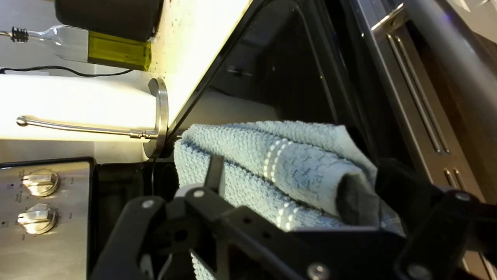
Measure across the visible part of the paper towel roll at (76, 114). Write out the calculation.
True size ≈ 11.6 cm
Edges: (76, 140), (78, 78)
Apparent size = √((78 − 76)² + (140 − 78)²) = 62 px
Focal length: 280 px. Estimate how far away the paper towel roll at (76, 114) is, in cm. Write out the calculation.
Depth = focal length × true size / apparent size = 280 × 11.6 / 62 = 52.4 cm
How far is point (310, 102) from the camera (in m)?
0.215
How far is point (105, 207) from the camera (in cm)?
60.1
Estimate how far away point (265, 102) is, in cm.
26.6
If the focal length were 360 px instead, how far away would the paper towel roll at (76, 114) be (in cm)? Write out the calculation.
Depth = focal length × true size / apparent size = 360 × 11.6 / 62 = 67.4 cm
